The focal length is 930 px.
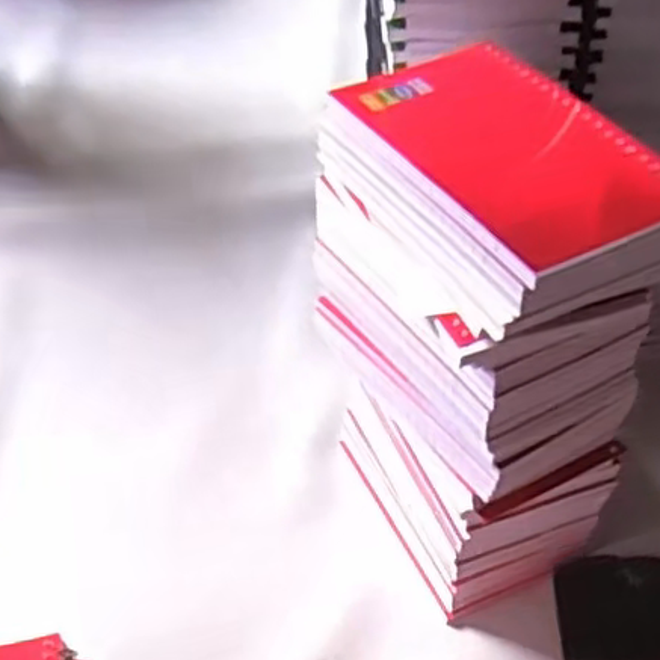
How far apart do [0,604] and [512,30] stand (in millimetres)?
381

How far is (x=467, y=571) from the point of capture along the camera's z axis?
1.416 feet

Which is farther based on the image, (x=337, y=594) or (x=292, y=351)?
(x=292, y=351)

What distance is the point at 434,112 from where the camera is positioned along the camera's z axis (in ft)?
1.212

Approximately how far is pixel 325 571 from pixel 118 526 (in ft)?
0.400

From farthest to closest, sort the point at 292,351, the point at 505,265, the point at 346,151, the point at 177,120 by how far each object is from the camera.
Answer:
the point at 177,120 > the point at 292,351 > the point at 346,151 > the point at 505,265

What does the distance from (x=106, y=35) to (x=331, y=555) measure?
59.3 cm

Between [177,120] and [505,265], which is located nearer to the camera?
[505,265]

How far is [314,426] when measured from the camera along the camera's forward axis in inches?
21.93

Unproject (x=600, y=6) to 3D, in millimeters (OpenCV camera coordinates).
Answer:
(124, -146, 439)

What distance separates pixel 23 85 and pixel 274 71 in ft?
0.690

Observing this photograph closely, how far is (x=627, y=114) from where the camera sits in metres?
0.482

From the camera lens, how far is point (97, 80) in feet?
2.757

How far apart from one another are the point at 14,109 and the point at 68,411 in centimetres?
33.2

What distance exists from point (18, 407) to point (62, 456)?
0.050 metres

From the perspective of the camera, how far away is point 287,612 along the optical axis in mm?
468

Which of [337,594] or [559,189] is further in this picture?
[337,594]

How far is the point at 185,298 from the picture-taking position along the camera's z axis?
64.5 cm

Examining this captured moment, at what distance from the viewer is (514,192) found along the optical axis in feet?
1.064

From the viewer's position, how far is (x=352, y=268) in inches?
16.25

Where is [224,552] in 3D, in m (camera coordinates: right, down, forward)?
(-0.057, 0.121, 0.503)

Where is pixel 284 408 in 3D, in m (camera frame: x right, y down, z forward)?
(-0.027, 0.049, 0.572)

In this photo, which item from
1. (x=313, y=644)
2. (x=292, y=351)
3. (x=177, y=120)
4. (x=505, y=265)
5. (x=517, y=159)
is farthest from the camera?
(x=177, y=120)
